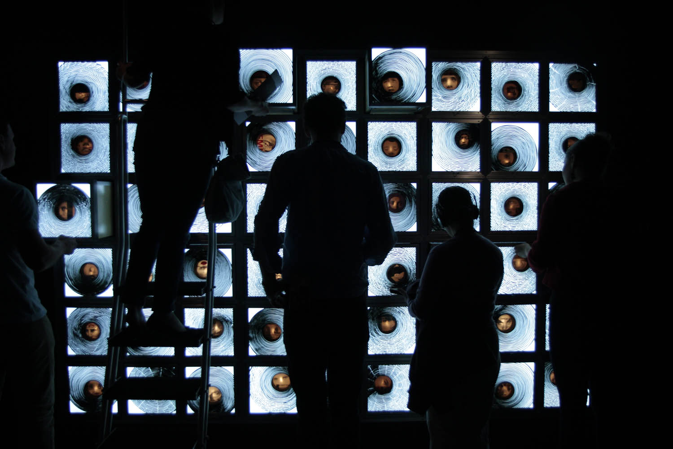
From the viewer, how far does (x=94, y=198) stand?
6.25 feet

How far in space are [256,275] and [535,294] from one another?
1.57 meters

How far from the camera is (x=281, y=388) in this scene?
6.97 ft

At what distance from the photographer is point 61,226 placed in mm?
1997

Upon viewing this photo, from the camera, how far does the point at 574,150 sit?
5.07ft

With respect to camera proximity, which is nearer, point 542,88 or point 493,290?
point 493,290

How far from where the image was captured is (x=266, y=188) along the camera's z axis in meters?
1.37

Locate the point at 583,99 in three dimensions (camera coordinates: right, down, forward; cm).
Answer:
(138, -70, 215)

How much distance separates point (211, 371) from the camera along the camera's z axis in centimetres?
211

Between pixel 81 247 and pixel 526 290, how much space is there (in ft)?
8.06

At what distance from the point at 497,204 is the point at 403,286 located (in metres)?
0.69

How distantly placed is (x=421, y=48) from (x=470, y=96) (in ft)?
1.24

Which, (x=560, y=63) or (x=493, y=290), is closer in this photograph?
(x=493, y=290)

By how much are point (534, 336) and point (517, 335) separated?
0.10 meters

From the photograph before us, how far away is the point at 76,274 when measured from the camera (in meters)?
2.08

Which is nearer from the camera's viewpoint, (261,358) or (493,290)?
(493,290)

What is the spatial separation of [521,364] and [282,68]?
210 centimetres

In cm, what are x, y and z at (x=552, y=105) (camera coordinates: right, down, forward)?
(121, -67, 214)

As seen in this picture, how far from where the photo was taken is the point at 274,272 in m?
1.36

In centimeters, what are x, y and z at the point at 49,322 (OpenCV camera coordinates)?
(-117, 40, 156)

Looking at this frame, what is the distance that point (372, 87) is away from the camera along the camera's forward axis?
2006 millimetres
